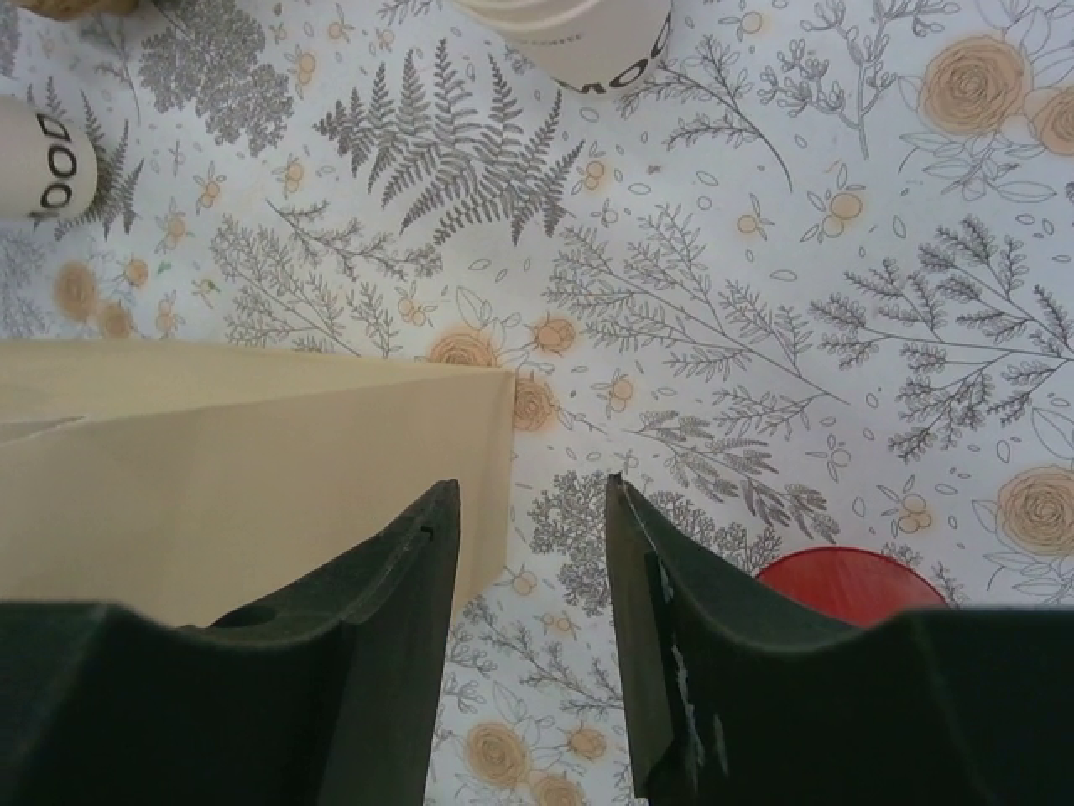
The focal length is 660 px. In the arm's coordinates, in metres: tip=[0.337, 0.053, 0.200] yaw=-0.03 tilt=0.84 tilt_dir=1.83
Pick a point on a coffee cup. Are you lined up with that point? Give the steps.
Coffee cup: at (46, 158)
Where the gripper would land, going straight down: (652, 422)
Offset right in the image ≈ -0.347 m
Offset up in the image ≈ 0.150 m
Image right, in the arm's axes = (cos(yaw), sin(yaw)) = (cos(-0.03), sin(-0.03)) = (1.000, -0.030)
Image up, in the arm's axes = (-sin(yaw), cos(yaw)) = (0.030, 1.000)
Move = offset right × image right + offset up × image up = -0.347 × (1.000, -0.030) + 0.150 × (0.030, 1.000) = (-0.342, 0.160) m
New position = tip + move = (0.337, 0.053) + (-0.342, 0.160) = (-0.005, 0.213) m
Length of the move = √((-0.342)² + 0.160²) = 0.378 m
Lined up (within 0.02 m)? 0.378 ≥ 0.02, so no
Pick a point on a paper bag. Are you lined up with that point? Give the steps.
Paper bag: at (180, 479)
Where the gripper would land, going straight down: (652, 422)
Offset right in the image ≈ -0.068 m
Offset up in the image ≈ 0.005 m (measured in the arm's xy plane; from this camera angle, the point appears below the landing spot)
Image right, in the arm's axes = (cos(yaw), sin(yaw)) = (cos(-0.03), sin(-0.03)) = (1.000, -0.030)
Image up, in the arm's axes = (-sin(yaw), cos(yaw)) = (0.030, 1.000)
Move = offset right × image right + offset up × image up = -0.068 × (1.000, -0.030) + 0.005 × (0.030, 1.000) = (-0.068, 0.007) m
New position = tip + move = (0.337, 0.053) + (-0.068, 0.007) = (0.269, 0.060) m
Length of the move = √((-0.068)² + 0.007²) = 0.068 m
Lined up (within 0.02 m)? 0.068 ≥ 0.02, so no
